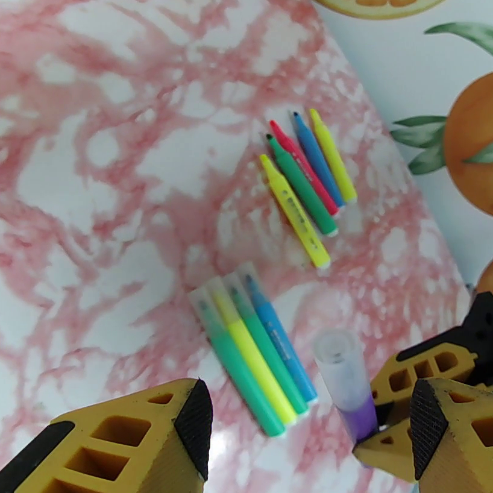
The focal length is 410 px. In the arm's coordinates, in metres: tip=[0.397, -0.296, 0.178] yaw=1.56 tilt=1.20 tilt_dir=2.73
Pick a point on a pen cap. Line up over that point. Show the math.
Pen cap: at (339, 360)
Spot straight below the gripper: (81, 388)
Error right in the picture ~ 0.026 m
Error up in the picture ~ 0.010 m
Picture right, in the arm's axes = (cos(yaw), sin(yaw)) = (cos(1.56), sin(1.56)) = (0.011, 1.000)
Picture up, in the arm's axes = (-sin(yaw), cos(yaw)) = (-1.000, 0.011)
Move = error right * picture right + error up * picture up = 0.026 * (0.011, 1.000) + 0.010 * (-1.000, 0.011) = (-0.010, 0.026) m
New position = tip + move = (0.397, -0.296) + (-0.010, 0.026) = (0.387, -0.270) m
Length of the move = sqrt((-0.010)**2 + 0.026**2) = 0.028 m
Already lined up (within 0.02 m)? 0.028 >= 0.02, so no
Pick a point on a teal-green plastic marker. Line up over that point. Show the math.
Teal-green plastic marker: at (224, 346)
Spot straight below the gripper: (81, 388)
Error right in the picture ~ 0.097 m
Error up in the picture ~ 0.047 m
Picture right, in the arm's axes = (cos(yaw), sin(yaw)) = (cos(1.56), sin(1.56)) = (0.011, 1.000)
Picture up, in the arm's axes = (-sin(yaw), cos(yaw)) = (-1.000, 0.011)
Move = error right * picture right + error up * picture up = 0.097 * (0.011, 1.000) + 0.047 * (-1.000, 0.011) = (-0.046, 0.098) m
New position = tip + move = (0.397, -0.296) + (-0.046, 0.098) = (0.351, -0.198) m
Length of the move = sqrt((-0.046)**2 + 0.098**2) = 0.108 m
Already lined up (within 0.02 m)? 0.108 >= 0.02, so no
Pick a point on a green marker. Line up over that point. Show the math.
Green marker: at (291, 171)
Spot straight below the gripper: (81, 388)
Error right in the picture ~ 0.160 m
Error up in the picture ~ 0.225 m
Picture right, in the arm's axes = (cos(yaw), sin(yaw)) = (cos(1.56), sin(1.56)) = (0.011, 1.000)
Picture up, in the arm's axes = (-sin(yaw), cos(yaw)) = (-1.000, 0.011)
Move = error right * picture right + error up * picture up = 0.160 * (0.011, 1.000) + 0.225 * (-1.000, 0.011) = (-0.223, 0.162) m
New position = tip + move = (0.397, -0.296) + (-0.223, 0.162) = (0.174, -0.134) m
Length of the move = sqrt((-0.223)**2 + 0.162**2) = 0.276 m
Already lined up (within 0.02 m)? 0.276 >= 0.02, so no
